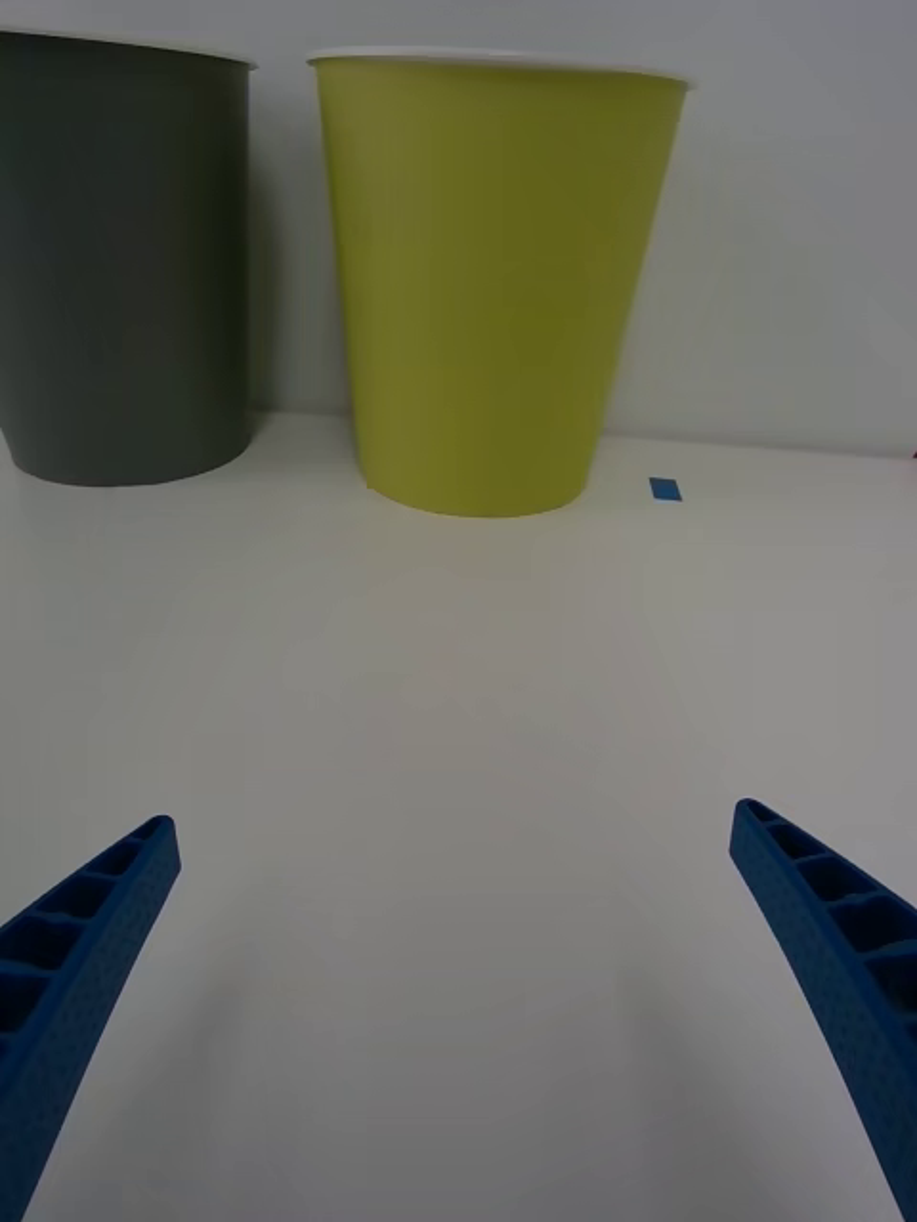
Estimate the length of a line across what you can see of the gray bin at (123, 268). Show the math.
Real size ~ 22.8 cm
Edge pixels: (127, 44), (127, 485)
Size in the image = 485 - 44 = 441 px
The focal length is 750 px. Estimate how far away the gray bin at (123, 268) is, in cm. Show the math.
Distance = focal length * real size / size in the image = 750 * 22.8 / 441 = 38.8 cm
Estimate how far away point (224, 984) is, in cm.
20.2
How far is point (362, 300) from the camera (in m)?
0.414
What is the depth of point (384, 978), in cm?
20.6
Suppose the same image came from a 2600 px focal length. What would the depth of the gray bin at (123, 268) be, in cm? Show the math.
Distance = focal length * real size / size in the image = 2600 * 22.8 / 441 = 134.4 cm
